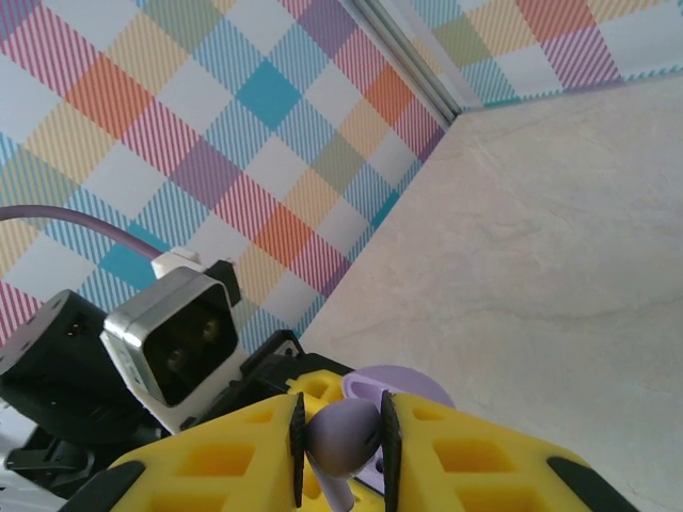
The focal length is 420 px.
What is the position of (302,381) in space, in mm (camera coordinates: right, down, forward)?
(-15, 55, 187)

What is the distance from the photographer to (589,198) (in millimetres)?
483

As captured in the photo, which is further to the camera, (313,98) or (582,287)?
(313,98)

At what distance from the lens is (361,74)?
0.791m

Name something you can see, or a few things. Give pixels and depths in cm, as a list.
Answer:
- open lid (397, 382): 15.2 cm

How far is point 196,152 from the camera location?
0.682m

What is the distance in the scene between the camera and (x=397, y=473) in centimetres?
7.2

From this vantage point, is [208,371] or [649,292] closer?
[208,371]

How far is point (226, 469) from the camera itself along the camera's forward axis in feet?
0.232

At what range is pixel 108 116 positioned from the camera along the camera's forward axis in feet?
2.030

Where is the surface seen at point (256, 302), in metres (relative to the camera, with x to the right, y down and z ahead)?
(-0.147, 0.083, 0.773)

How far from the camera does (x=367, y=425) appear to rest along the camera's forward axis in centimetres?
8.4

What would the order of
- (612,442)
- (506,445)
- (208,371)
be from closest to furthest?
1. (506,445)
2. (208,371)
3. (612,442)

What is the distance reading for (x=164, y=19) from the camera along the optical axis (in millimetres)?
630

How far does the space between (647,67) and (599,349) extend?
407mm

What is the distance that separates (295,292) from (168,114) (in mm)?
377

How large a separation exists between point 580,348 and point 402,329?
0.763ft

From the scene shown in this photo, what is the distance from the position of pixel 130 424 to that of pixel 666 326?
41.0 centimetres
